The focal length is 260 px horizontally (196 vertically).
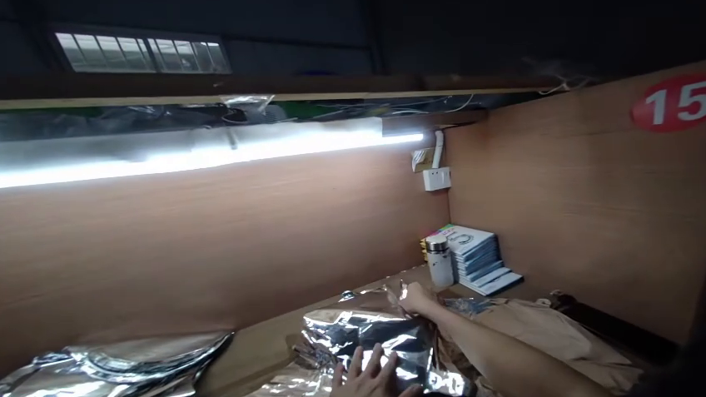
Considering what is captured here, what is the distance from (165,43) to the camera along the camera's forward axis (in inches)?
92.84

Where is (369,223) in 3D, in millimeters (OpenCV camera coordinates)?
(51, 96, 761)

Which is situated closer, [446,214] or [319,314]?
[319,314]

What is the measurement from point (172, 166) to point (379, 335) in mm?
549

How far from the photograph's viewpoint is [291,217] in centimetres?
68.0

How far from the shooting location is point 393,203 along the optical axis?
0.786m

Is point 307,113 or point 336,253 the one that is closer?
point 307,113

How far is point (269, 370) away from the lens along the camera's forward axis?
53.9 centimetres

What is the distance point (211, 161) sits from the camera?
0.452 metres

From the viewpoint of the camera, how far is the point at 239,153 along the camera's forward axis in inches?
18.09

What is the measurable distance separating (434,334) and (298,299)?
0.386 metres

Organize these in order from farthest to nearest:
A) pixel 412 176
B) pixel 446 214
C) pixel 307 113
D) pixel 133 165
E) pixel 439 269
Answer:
pixel 446 214 > pixel 412 176 > pixel 439 269 > pixel 307 113 > pixel 133 165

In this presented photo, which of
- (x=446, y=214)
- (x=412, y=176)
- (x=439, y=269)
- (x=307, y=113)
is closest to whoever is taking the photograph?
(x=307, y=113)

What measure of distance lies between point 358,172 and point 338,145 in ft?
0.721

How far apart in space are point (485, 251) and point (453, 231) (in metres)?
0.130

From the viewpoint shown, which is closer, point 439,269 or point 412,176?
point 439,269

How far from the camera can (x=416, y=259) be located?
88.0cm

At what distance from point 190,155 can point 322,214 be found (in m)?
0.341

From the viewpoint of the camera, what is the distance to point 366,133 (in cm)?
52.0

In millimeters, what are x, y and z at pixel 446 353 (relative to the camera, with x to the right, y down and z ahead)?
(187, 410, 482)

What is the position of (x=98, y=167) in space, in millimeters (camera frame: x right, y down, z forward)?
(-357, -58, 424)

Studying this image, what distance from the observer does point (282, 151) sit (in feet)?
1.577

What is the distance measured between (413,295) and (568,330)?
1.077ft
